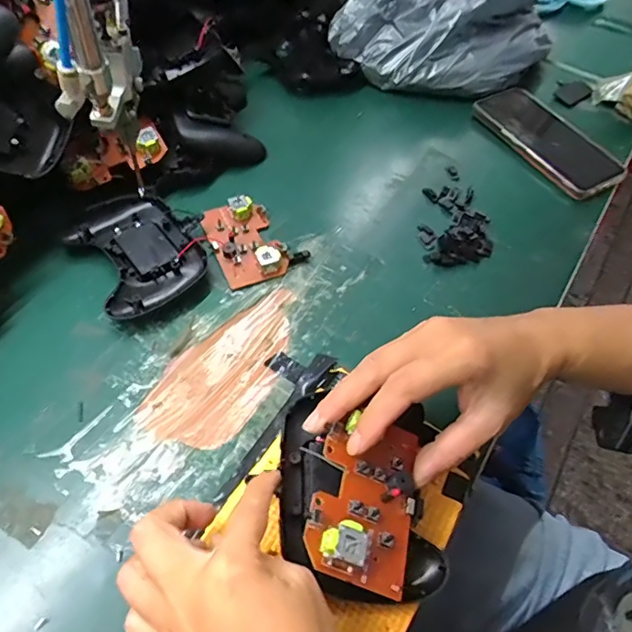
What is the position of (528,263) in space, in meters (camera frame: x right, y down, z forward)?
(0.191, -0.047, 0.476)

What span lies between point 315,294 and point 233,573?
0.252m

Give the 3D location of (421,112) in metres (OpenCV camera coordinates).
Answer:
(0.123, -0.238, 0.620)

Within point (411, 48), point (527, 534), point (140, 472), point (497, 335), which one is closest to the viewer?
point (497, 335)

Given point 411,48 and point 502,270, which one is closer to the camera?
point 502,270

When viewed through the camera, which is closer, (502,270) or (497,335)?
(497,335)

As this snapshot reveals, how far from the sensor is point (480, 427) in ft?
0.950

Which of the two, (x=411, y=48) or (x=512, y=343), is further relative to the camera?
(x=411, y=48)

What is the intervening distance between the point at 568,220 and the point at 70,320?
45.3cm

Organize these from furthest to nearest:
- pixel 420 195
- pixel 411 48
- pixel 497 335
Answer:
pixel 411 48
pixel 420 195
pixel 497 335

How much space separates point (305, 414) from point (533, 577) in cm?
24.0

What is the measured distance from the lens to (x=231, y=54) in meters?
0.568

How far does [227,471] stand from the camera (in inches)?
13.40

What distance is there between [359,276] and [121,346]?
20.1cm

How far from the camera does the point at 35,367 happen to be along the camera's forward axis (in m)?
0.378

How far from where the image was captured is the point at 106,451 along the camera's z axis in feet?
1.126

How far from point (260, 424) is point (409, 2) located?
499 mm

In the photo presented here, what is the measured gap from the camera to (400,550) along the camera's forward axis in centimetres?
27.0

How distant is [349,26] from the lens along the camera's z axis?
0.618 metres

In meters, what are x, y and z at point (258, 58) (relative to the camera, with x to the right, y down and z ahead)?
(-0.067, -0.300, 0.614)

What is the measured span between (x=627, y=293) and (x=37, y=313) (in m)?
1.592

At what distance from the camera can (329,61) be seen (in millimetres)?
626

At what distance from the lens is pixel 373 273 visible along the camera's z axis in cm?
45.5
